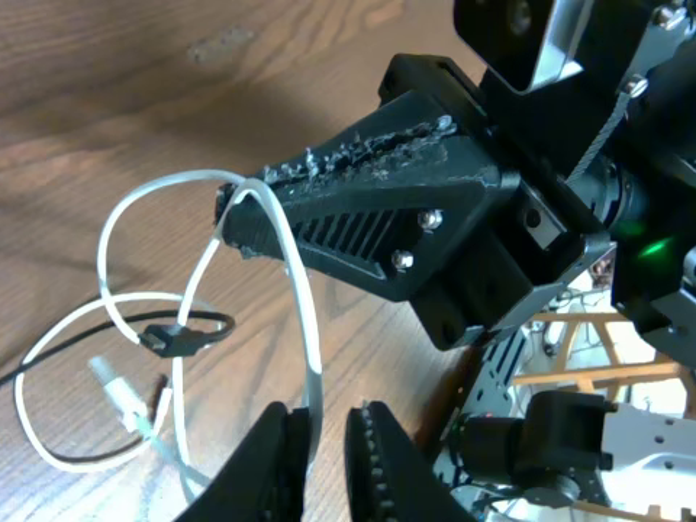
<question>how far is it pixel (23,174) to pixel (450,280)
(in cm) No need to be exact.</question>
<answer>~28cm.</answer>
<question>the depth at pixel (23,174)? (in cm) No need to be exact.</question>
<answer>~29cm.</answer>
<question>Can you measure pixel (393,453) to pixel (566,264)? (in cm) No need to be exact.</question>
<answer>~10cm.</answer>
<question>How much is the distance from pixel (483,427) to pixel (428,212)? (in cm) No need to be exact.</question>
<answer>~37cm.</answer>
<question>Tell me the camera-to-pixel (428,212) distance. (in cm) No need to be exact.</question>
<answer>~15cm.</answer>
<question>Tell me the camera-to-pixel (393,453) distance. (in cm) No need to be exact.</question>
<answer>~7cm.</answer>
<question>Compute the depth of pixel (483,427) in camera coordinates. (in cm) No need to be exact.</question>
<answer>~45cm.</answer>
